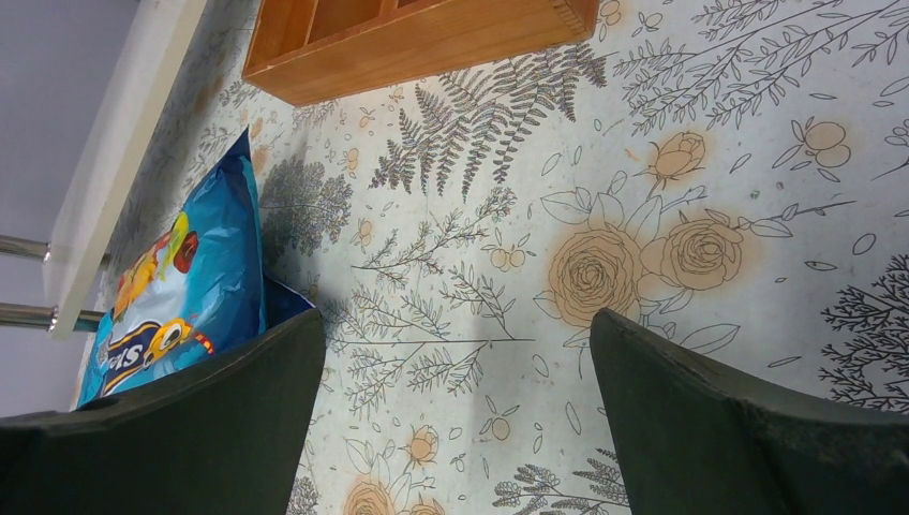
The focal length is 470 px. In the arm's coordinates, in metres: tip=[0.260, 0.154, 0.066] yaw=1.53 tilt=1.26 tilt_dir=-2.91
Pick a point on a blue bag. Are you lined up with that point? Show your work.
Blue bag: pixel (188, 311)
Spot straight below the gripper: (551, 338)
Error right in the picture ≈ -0.204 m
Error up in the picture ≈ 0.026 m
Picture right, in the arm's axes = (cos(yaw), sin(yaw)) = (cos(1.53), sin(1.53)) = (0.041, 0.999)
Picture up, in the arm's axes = (-sin(yaw), cos(yaw)) = (-0.999, 0.041)
Move = error right × picture right + error up × picture up = -0.204 × (0.041, 0.999) + 0.026 × (-0.999, 0.041) = (-0.034, -0.203) m
Goal = tip + move = (0.260, 0.154) + (-0.034, -0.203) = (0.226, -0.049) m
Distance to move = √((-0.034)² + (-0.203)²) = 0.206 m
Lined up (within 0.02 m)? 0.206 ≥ 0.02, so no
